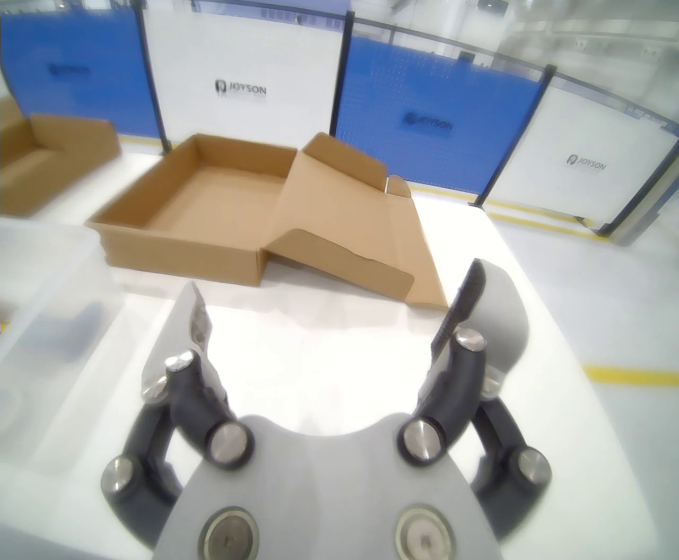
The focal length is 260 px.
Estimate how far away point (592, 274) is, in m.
2.018
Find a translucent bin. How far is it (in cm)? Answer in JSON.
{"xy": [60, 294], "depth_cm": 19.9}
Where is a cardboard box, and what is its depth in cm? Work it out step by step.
Location: (218, 204)
Opposite edges: (128, 190), (420, 225)
Size in pixels = sqrt((420 - 128)^2 + (225 - 190)^2) = 294 px
Physical size ≈ 49.1 cm
Depth = focal length * physical size / size in pixels = 260 * 49.1 / 294 = 43.4 cm
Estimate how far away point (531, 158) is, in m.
2.187
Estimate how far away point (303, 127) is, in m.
2.140
